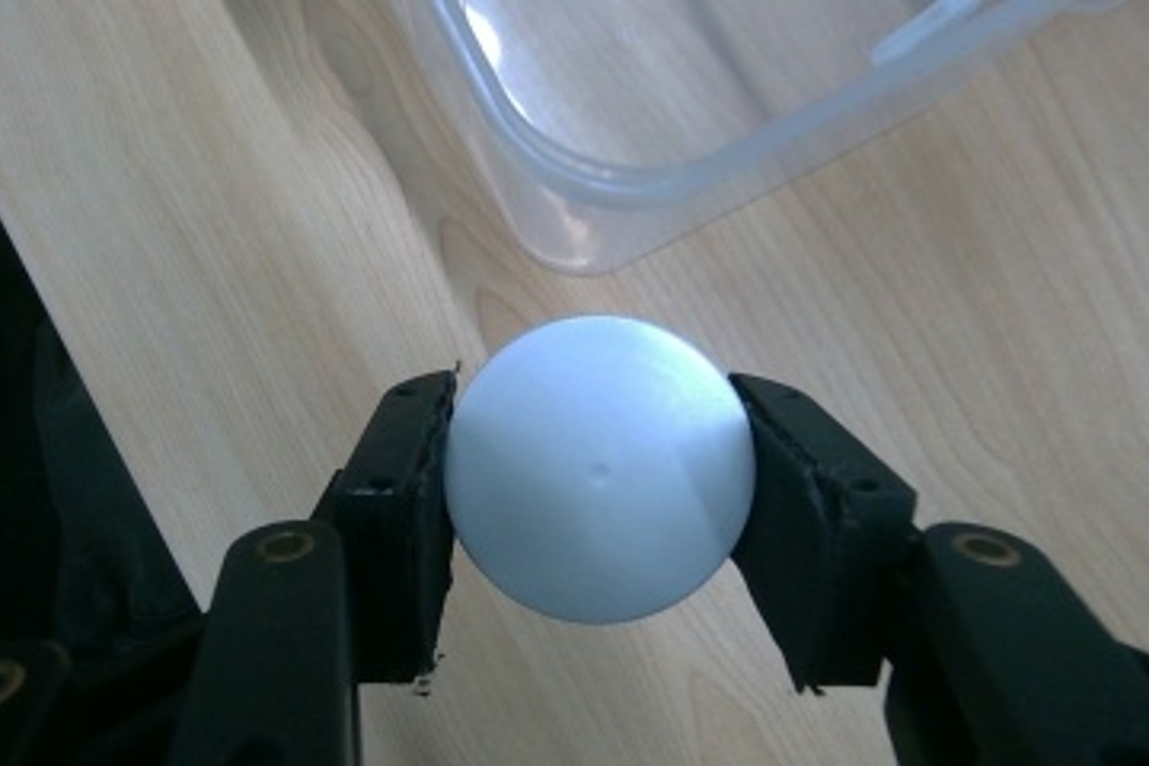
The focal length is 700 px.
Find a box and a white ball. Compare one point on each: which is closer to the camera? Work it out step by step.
Box: at (639, 110), depth ≈ 24.8 cm
White ball: at (601, 448), depth ≈ 8.5 cm
Comparison: 8.5 < 24.8
Closer: white ball
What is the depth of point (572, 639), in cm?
23.2
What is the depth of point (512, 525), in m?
0.086
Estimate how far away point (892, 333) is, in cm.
24.4
